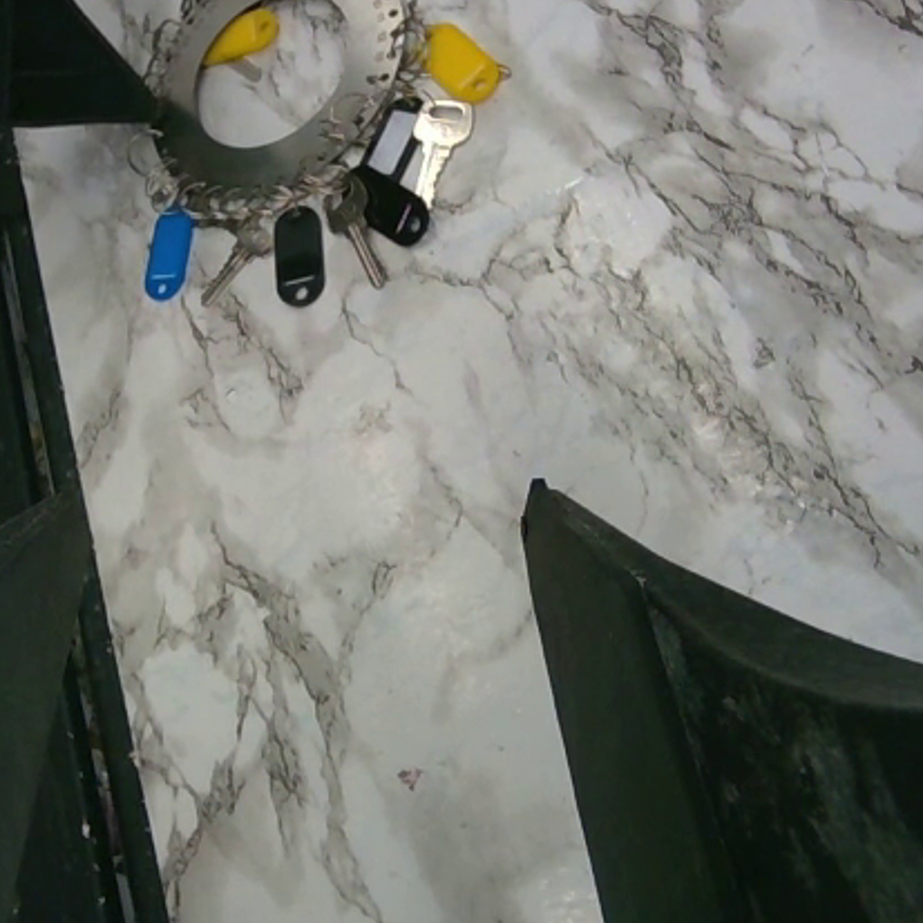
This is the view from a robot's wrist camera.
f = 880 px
Tell me: right or left, which way does the black key @ [296, 229] have to move to be centred across the width of the photo? -> right
Which way must the black key @ [296, 229] move to reach the yellow-capped key @ [459, 65], left or right? -> right
Is the blue-capped key @ [170, 244] to the right of the gripper? Answer yes or no. -> no
